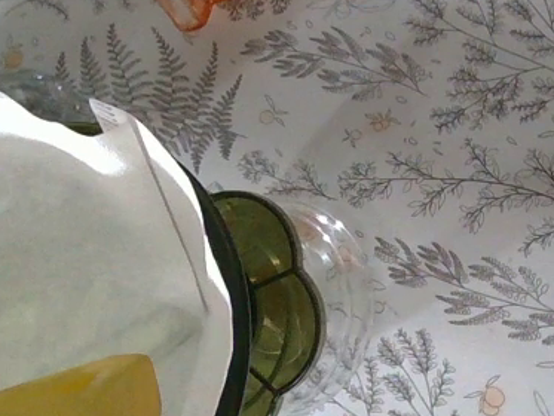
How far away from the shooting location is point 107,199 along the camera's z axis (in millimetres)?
134

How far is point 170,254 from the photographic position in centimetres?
12.8

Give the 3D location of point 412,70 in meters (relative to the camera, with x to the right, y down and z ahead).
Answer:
(0.072, -0.073, 0.300)

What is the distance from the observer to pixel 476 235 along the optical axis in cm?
28.1

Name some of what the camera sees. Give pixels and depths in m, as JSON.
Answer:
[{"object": "filter", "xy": [28, 263], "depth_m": 0.148}]

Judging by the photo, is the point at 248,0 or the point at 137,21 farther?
the point at 137,21

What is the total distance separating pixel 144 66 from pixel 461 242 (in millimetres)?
213

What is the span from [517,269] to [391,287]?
6.3cm

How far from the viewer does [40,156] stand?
13.9cm

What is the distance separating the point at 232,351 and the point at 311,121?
0.213 metres

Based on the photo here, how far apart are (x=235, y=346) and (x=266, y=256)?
0.097 metres

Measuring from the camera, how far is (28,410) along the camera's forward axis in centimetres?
7.9

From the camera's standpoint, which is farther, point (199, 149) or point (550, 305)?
point (199, 149)

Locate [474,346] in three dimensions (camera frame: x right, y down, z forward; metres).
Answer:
(0.095, 0.067, 0.276)

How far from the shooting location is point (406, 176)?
0.296 meters

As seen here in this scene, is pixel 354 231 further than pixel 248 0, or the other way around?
pixel 248 0

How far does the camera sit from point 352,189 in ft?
0.999

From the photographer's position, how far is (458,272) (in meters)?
0.282
